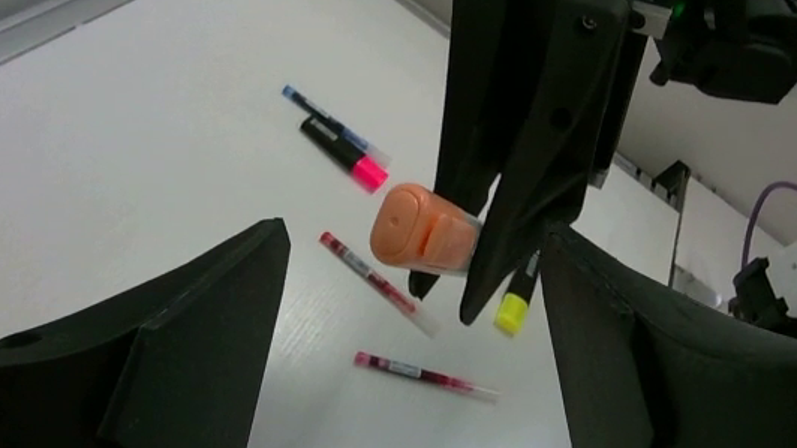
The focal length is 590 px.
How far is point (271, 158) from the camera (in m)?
0.585
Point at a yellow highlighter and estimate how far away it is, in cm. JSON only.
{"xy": [513, 310], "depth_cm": 59.6}
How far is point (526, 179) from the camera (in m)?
0.214
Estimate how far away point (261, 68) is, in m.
0.649
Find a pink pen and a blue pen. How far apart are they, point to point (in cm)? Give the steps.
Pink pen: at (426, 324), depth ≈ 55.4 cm
Blue pen: at (289, 92), depth ≈ 64.2 cm
Offset in the image plane ≈ 27.4 cm
Depth offset = 64.2 - 55.4 = 8.8 cm
Straight-line distance = √(offset in the image plane² + depth offset²) = √(27.4² + 8.8²) = 28.8 cm
